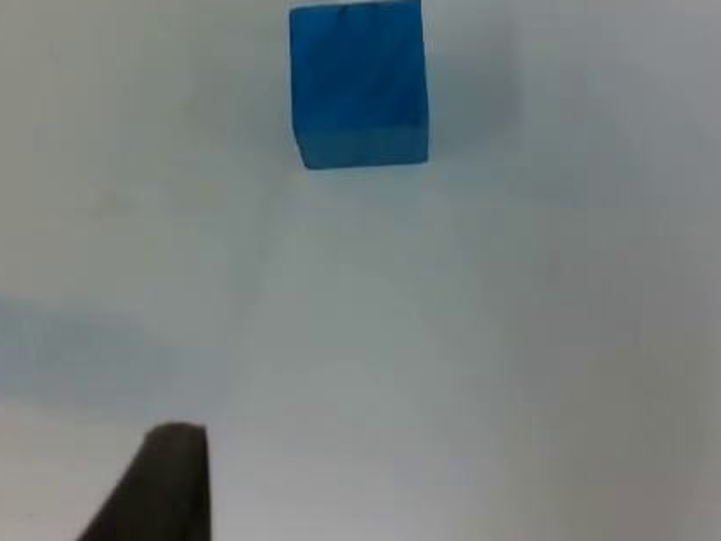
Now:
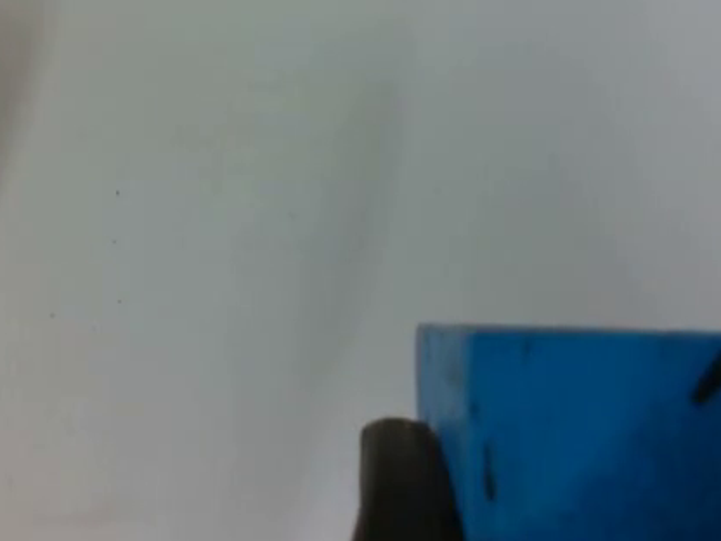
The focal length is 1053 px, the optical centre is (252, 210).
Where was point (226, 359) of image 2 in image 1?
[204, 79]
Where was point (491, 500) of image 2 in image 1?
moved
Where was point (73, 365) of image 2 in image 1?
[71, 88]
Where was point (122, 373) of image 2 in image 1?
[114, 94]
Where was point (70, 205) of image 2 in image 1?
out of view
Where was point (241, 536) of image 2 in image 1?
[219, 220]
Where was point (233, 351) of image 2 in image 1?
[210, 72]
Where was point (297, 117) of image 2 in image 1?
out of view
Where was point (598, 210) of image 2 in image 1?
out of view
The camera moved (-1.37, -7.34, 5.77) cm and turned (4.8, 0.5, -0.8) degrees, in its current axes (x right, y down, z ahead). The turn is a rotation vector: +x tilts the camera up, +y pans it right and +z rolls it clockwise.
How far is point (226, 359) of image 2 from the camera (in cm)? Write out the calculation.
Same point in image 1: (204, 79)
Lens distortion: small
Corrected for the turn = (204, 79) rotated by (-4.8, -0.5, 0.8) degrees = (196, 167)
Parallax in y = 167 - 359 = -192 px
Pixels from centre = 167 - 210 = -43 px
Depth = (focal length * move down - pixels from centre * move ahead) / parallax = (1053 * (-7.34) - (-43) * 5.77) / (-192) = (-7729.02 - (-248.11)) / (-192) = -7480.91 / (-192) = 39.0 cm
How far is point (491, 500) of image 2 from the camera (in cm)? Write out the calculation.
Same point in image 1: it moved, so can't triangulate
Depth: about 9.1 cm
